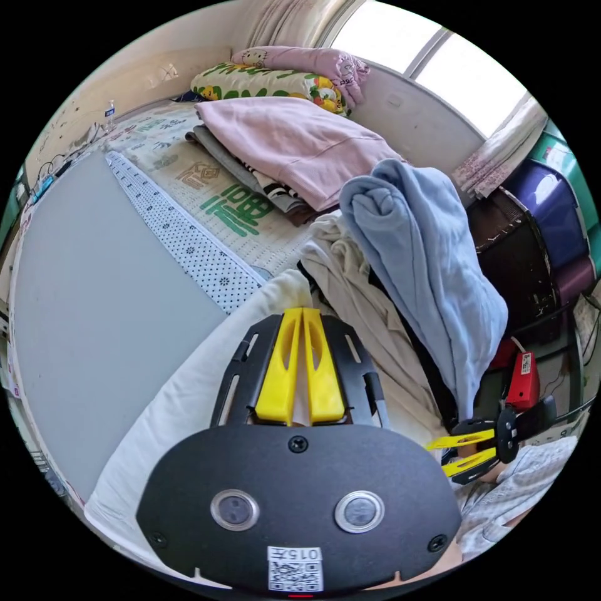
If you stretched a string from the surface at [320, 163] straight to the surface at [243, 204], how long would it be? No need to be exact. Say it as you would aloud. sixteen centimetres
Not the pixel distance, the real one: how far is the surface at [147, 302] from the surface at [190, 343]? No need to be exact. Say it as you would aloud. seven centimetres
The surface at [320, 163] is how far from the camera? No need to be exact. Say it as you would aloud. twenty-five centimetres
From the camera's point of view, which is nearer: the surface at [243, 204] or the surface at [282, 448]? the surface at [282, 448]
For this image, determine the depth of the surface at [190, 343]. No need to be exact. Say it as you would aloud. fifteen centimetres
what depth is the surface at [341, 282] at
No need to be exact. Say it as you would aloud. twenty-two centimetres
